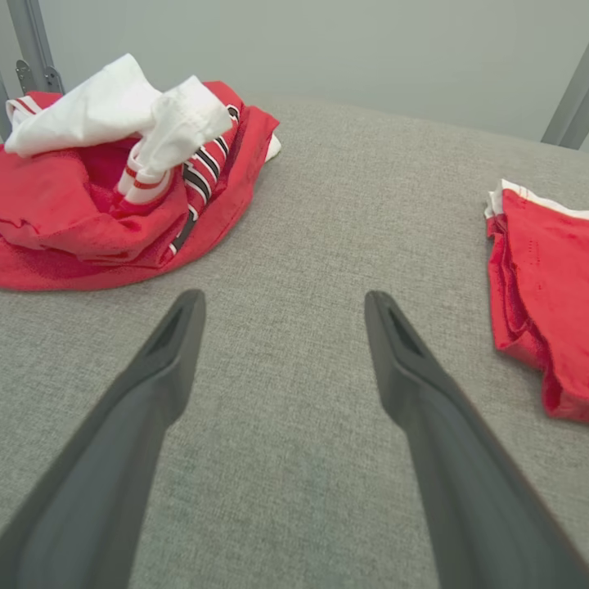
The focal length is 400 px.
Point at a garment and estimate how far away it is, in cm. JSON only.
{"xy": [96, 215], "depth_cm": 17.1}
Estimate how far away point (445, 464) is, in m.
0.06
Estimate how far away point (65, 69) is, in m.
0.82
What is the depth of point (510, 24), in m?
0.57
